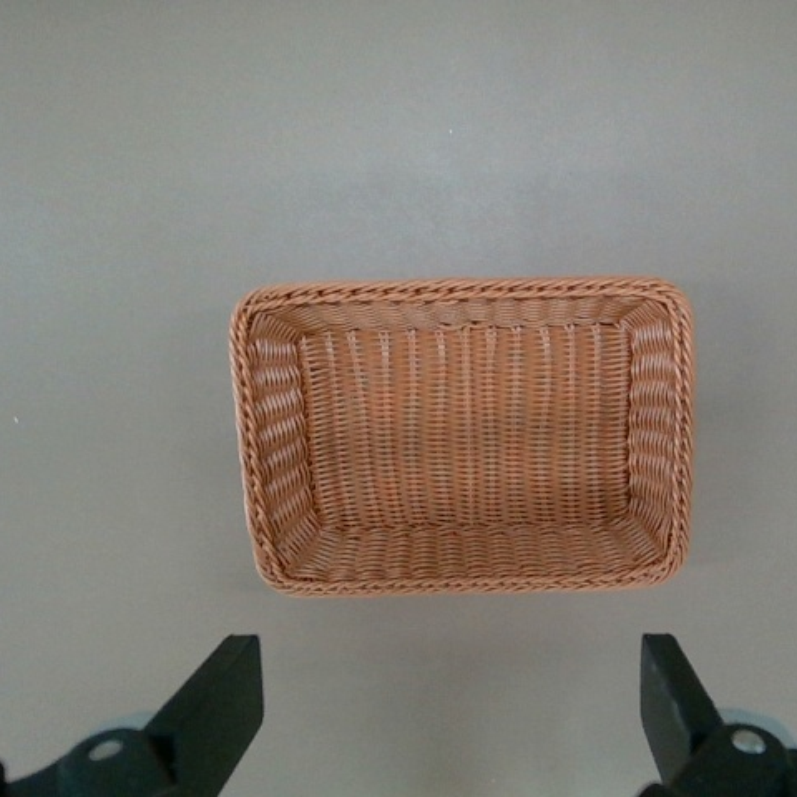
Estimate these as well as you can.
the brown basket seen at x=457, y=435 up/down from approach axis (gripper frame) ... 0.4 cm up
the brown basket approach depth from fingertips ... 38.0 cm
